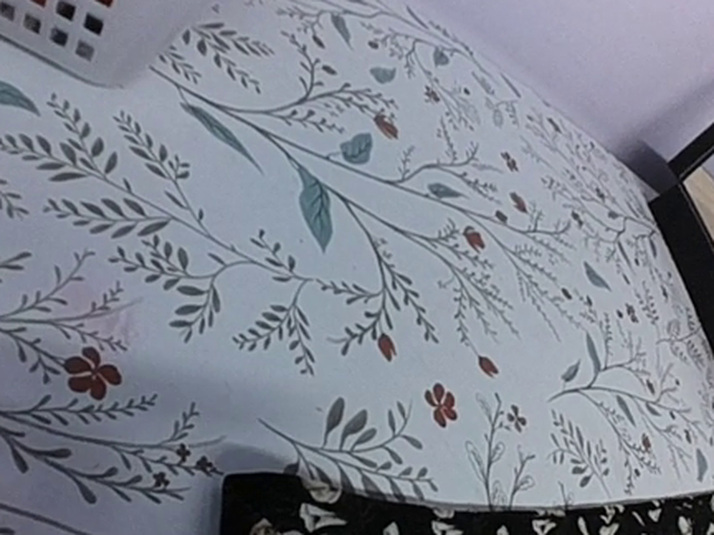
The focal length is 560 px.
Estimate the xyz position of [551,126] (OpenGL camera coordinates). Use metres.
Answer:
(0.172, 0.127, -0.472)

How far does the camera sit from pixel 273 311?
184 millimetres

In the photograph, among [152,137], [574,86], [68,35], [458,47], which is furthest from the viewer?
[574,86]

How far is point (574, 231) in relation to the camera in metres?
0.376

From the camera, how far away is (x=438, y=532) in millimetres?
163

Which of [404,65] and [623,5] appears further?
[623,5]

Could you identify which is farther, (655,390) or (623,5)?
(623,5)

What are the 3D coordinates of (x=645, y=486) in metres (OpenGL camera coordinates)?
(0.162, -0.123, -0.272)

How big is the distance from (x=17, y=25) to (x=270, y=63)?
127 millimetres

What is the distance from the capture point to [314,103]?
26.0 cm

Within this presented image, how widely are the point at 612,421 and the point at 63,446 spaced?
271mm

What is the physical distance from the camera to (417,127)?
0.308m

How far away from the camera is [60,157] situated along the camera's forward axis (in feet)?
0.529

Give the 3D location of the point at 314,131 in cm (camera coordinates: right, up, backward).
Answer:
(-1.9, 6.1, -24.8)

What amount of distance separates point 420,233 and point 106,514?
18.2cm

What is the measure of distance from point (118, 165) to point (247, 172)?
0.170ft

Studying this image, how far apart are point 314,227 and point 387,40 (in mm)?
192

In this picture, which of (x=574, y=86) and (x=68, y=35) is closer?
(x=68, y=35)

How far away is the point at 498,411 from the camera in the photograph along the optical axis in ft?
0.745

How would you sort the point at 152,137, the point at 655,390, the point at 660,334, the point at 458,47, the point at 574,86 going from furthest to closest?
the point at 574,86, the point at 458,47, the point at 660,334, the point at 655,390, the point at 152,137

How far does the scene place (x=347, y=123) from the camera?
0.884 feet

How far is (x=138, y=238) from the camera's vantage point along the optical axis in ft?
0.543

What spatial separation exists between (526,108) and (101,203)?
0.384 metres
